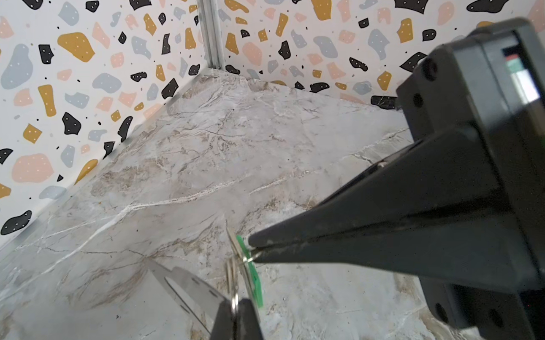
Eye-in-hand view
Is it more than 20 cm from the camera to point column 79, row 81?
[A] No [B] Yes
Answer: [B]
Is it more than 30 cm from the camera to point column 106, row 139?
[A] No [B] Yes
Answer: [B]
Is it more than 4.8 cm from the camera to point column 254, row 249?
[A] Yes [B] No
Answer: [A]
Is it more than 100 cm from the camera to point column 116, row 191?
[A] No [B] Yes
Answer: [A]
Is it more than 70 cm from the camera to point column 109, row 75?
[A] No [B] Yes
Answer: [A]
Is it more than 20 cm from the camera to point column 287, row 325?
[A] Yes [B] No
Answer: [A]
